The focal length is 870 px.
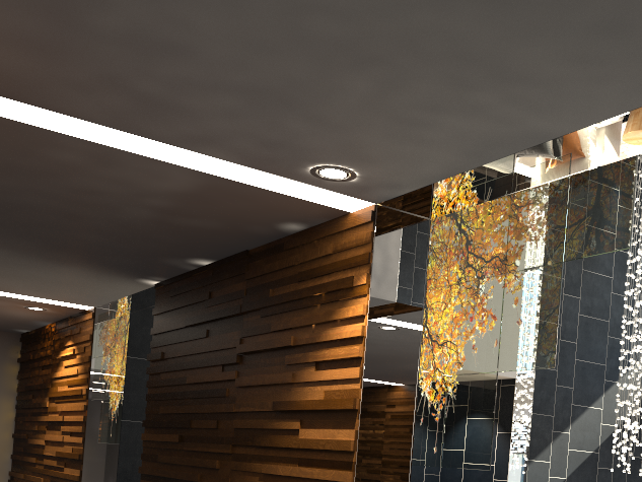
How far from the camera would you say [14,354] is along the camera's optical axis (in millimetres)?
10022

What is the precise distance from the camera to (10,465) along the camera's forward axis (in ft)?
32.0

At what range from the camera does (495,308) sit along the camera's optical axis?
5067 mm

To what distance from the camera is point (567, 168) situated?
134 inches

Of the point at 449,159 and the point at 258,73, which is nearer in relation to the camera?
the point at 258,73

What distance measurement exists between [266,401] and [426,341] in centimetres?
138

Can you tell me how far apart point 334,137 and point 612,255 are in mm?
8628

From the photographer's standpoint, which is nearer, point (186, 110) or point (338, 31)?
point (338, 31)

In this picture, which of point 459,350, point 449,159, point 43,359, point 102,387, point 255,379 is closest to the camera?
point 449,159

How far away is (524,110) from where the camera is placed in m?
2.95

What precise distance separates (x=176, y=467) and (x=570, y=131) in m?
3.55

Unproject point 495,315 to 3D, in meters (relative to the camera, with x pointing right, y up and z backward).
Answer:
(1.01, -0.42, -5.06)

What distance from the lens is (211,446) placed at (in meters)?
5.10

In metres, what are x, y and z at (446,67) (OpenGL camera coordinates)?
(0.37, 0.49, -2.73)

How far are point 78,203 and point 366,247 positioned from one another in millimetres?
1497

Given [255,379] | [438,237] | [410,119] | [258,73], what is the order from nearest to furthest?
[258,73] → [410,119] → [255,379] → [438,237]

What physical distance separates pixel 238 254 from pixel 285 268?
60 centimetres

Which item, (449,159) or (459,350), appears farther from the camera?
(459,350)

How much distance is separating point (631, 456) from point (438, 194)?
27.4 feet

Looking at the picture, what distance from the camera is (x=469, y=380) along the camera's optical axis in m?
5.13

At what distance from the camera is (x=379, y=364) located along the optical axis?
3.94 metres

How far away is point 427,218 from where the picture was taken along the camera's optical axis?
13.9 ft

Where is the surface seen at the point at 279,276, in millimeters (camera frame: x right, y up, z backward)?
(-220, -192, -4764)
